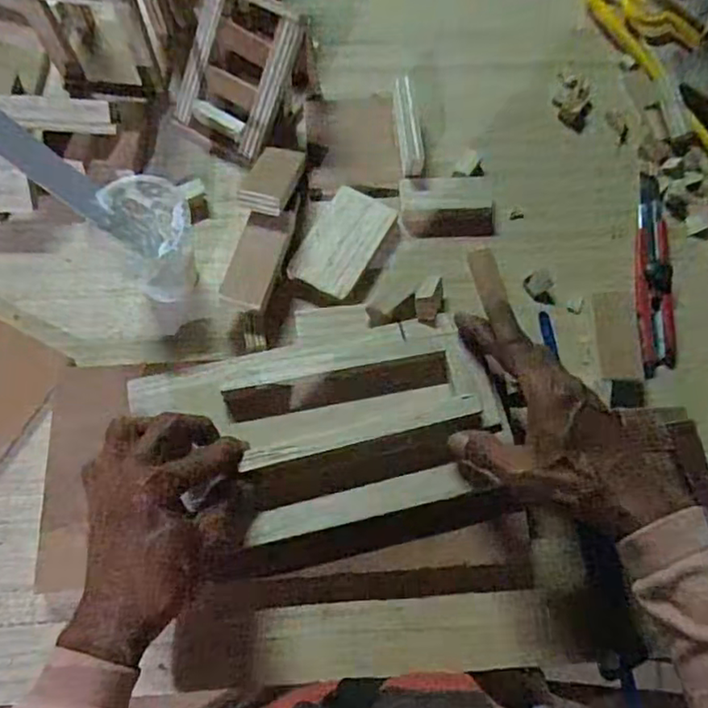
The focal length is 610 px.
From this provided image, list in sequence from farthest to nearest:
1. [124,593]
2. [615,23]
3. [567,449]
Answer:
[615,23] → [567,449] → [124,593]

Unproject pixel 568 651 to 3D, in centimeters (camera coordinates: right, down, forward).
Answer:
(15.2, 21.1, 43.5)

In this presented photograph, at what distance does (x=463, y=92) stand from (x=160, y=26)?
0.957 ft

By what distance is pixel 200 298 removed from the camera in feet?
1.70

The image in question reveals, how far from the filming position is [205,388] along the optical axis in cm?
43.7

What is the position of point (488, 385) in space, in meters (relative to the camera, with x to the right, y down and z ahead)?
(0.098, 0.023, 0.446)

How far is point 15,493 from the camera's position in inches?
18.02

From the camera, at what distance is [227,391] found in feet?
1.41

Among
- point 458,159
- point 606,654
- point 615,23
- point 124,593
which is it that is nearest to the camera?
point 124,593

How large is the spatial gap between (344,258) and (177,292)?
139mm

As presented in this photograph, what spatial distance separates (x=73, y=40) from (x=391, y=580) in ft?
1.87

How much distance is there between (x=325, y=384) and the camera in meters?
0.45

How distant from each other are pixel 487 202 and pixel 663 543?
1.021 ft

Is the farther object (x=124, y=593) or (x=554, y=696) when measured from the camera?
(x=554, y=696)

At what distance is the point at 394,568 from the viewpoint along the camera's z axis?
438 millimetres

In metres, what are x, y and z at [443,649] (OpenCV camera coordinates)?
(0.063, 0.208, 0.430)

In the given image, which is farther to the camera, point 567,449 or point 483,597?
point 483,597

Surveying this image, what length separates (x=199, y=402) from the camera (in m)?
0.43

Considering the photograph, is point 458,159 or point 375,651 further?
point 458,159

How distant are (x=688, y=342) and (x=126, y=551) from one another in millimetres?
459

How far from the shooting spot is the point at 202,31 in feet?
1.71

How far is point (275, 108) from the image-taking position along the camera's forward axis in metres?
0.53

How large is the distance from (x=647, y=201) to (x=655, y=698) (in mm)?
399
